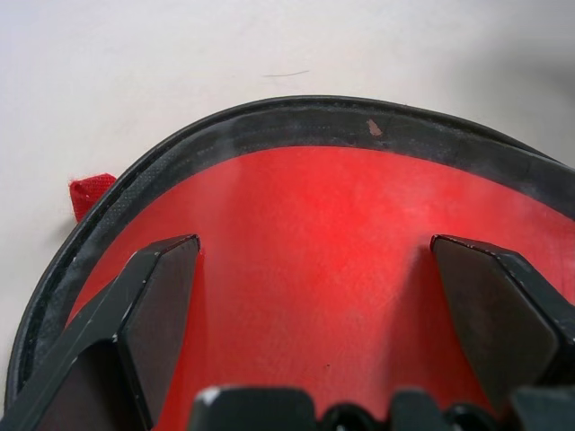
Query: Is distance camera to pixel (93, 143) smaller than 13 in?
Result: Yes.
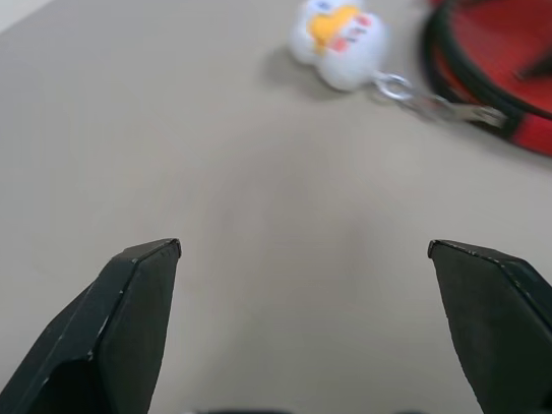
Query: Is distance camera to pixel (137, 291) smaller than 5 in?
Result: Yes.
